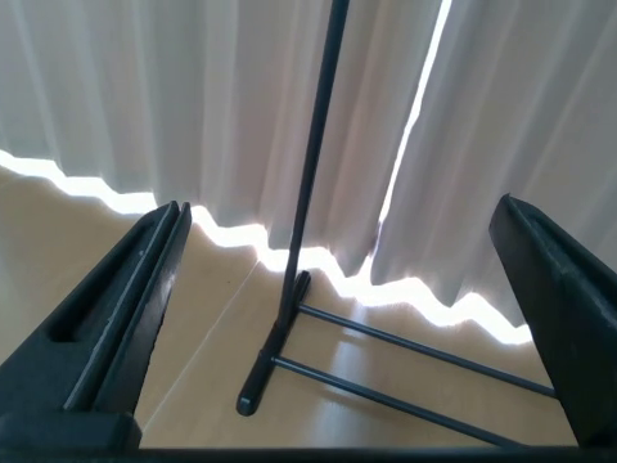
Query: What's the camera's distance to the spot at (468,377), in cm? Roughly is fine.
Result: 90
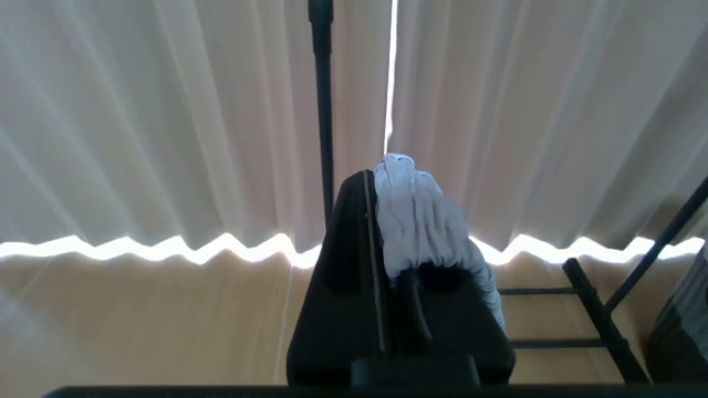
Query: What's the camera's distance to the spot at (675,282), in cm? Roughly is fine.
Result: 103
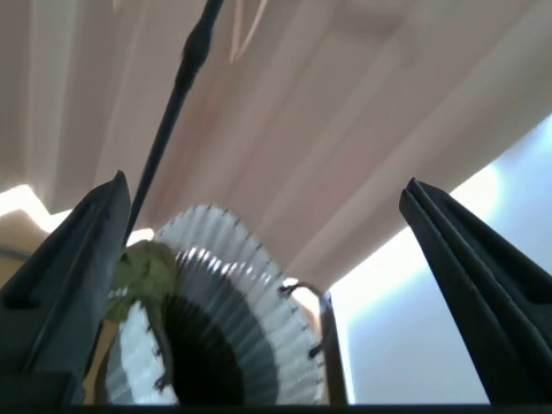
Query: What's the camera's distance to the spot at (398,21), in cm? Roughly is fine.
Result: 75
